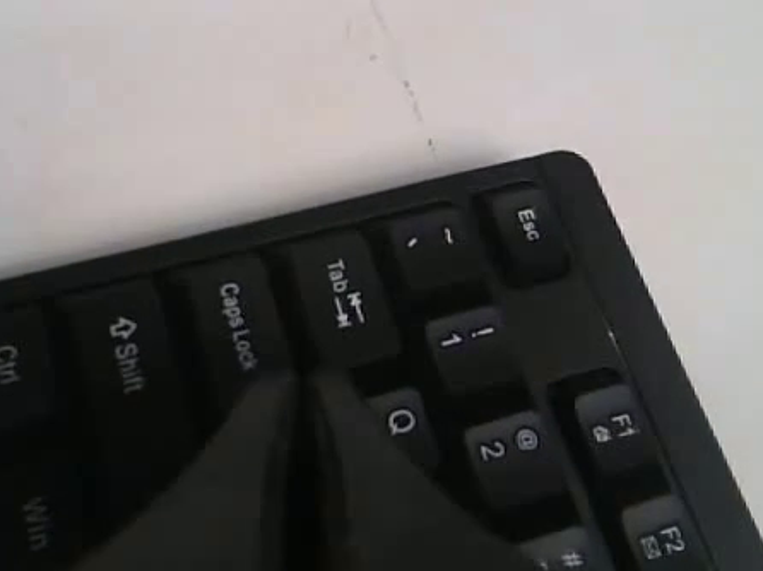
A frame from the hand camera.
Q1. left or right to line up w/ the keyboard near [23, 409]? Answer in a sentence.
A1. Horizontally, the keyboard near [23, 409] is offset from the gripper to the left.

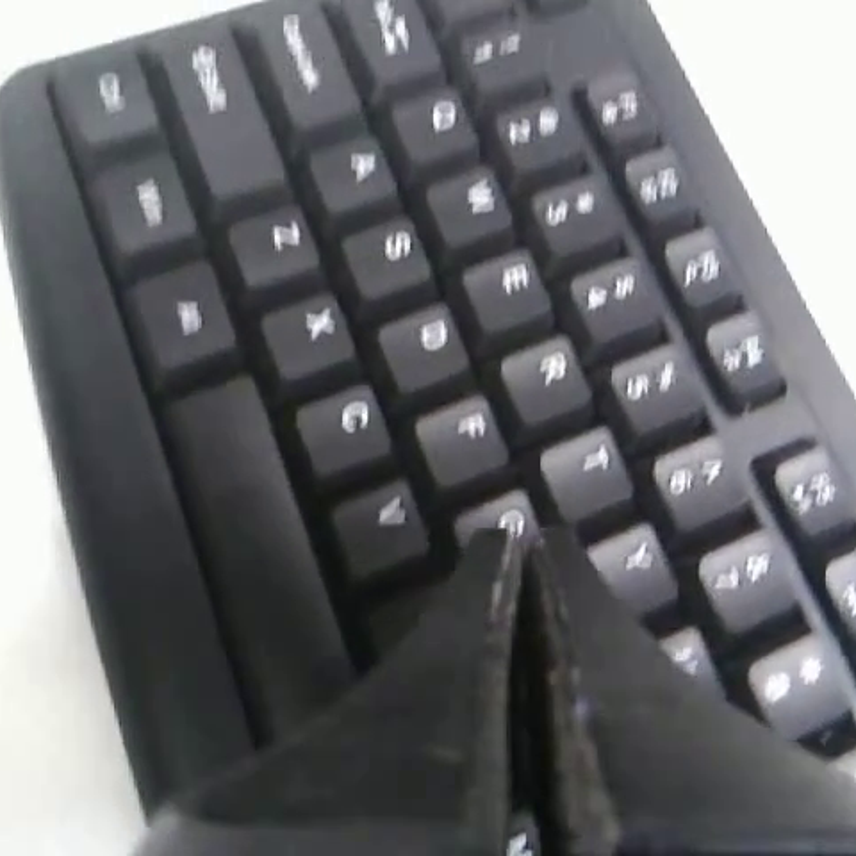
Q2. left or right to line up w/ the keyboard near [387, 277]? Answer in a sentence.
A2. Horizontally, the keyboard near [387, 277] is offset from the gripper to the left.

